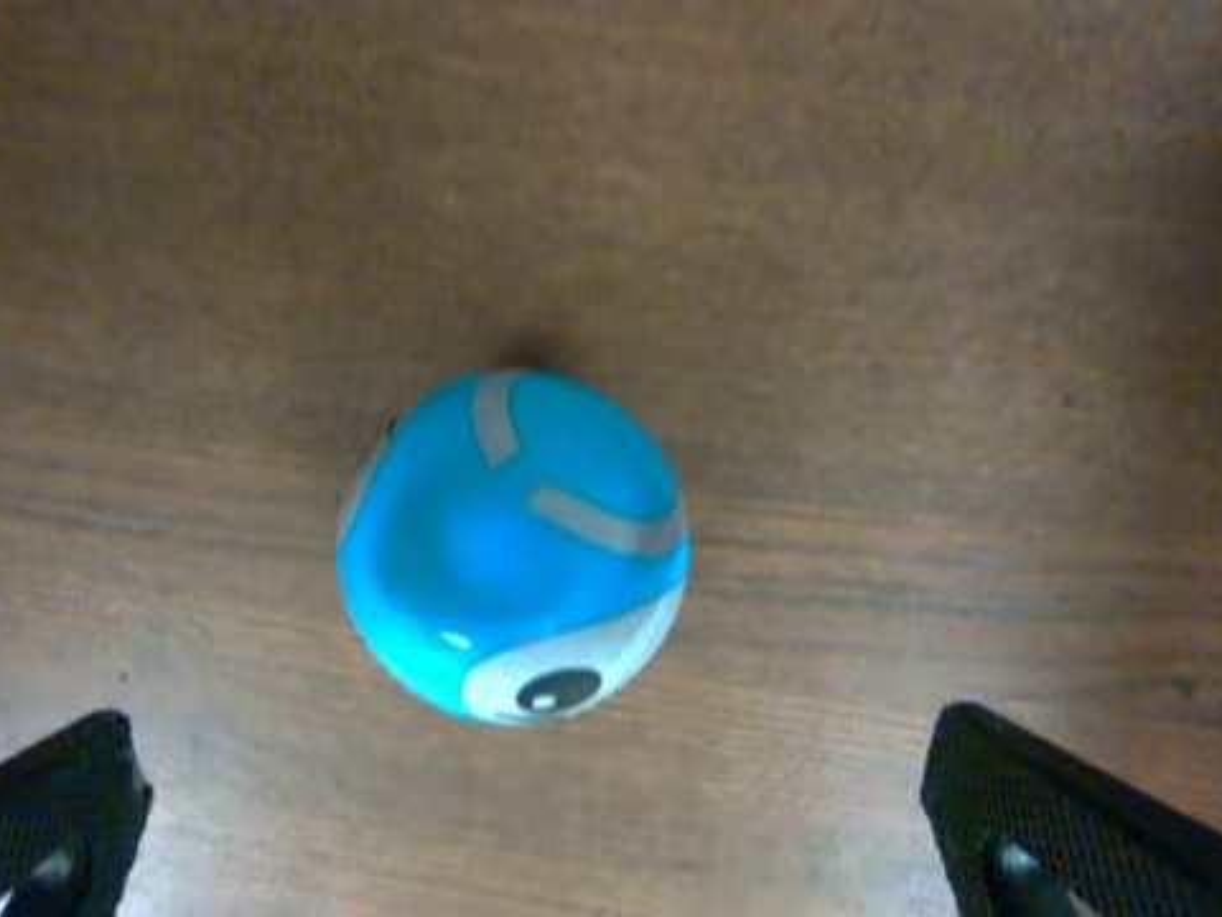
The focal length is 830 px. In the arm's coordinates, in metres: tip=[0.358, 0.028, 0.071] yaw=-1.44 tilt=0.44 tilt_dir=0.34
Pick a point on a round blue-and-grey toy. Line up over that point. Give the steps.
Round blue-and-grey toy: pixel (515, 543)
Spot straight below the gripper: (552, 681)
Offset right in the image ≈ -0.005 m
Offset up in the image ≈ 0.022 m
Image right, in the arm's axes = (cos(yaw), sin(yaw)) = (cos(-1.44), sin(-1.44)) = (0.130, -0.991)
Image up, in the arm's axes = (-sin(yaw), cos(yaw)) = (0.991, 0.130)
Move = offset right × image right + offset up × image up = -0.005 × (0.130, -0.991) + 0.022 × (0.991, 0.130) = (0.021, 0.008) m
Target = tip + move = (0.358, 0.028) + (0.021, 0.008) = (0.379, 0.036) m
Length of the move = √(0.021² + 0.008²) = 0.022 m
Lined up already (within 0.02 m)? 0.022 ≥ 0.02, so no
